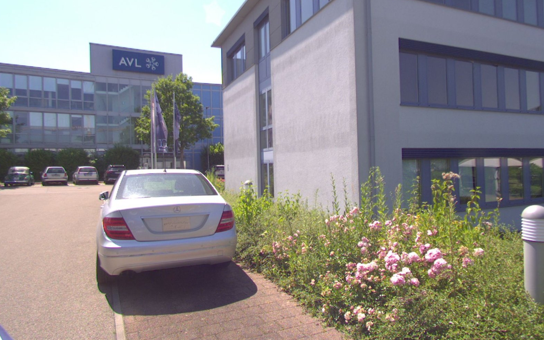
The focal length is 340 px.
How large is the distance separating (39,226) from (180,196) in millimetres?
7059

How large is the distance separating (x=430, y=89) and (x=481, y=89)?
2174 mm

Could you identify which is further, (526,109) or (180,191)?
(526,109)

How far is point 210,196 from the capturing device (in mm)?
4529

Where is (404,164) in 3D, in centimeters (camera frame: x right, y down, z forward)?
(390, -16, 1018)

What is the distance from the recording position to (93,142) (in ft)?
122

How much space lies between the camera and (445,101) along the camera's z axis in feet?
36.7

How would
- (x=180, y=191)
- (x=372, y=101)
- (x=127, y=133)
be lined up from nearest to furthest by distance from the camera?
(x=180, y=191) → (x=372, y=101) → (x=127, y=133)

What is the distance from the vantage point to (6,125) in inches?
1078

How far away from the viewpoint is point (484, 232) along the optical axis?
1137 cm

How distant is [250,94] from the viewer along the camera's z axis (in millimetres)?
16989

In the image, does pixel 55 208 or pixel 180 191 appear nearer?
pixel 180 191

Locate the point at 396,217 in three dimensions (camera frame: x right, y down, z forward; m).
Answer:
(3.57, 1.32, 9.93)

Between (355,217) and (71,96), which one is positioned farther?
(71,96)

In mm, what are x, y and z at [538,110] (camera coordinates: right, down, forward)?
(10011, -2172, 13009)

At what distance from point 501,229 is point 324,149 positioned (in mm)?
6553

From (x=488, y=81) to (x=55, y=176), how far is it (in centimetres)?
2863

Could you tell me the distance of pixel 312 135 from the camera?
457 inches

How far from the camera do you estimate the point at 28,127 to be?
111 ft

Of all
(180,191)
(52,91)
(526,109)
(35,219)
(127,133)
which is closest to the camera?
(180,191)

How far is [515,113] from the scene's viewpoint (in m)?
12.2

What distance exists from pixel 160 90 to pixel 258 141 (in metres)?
19.7

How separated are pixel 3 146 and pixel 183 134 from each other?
17.4 meters
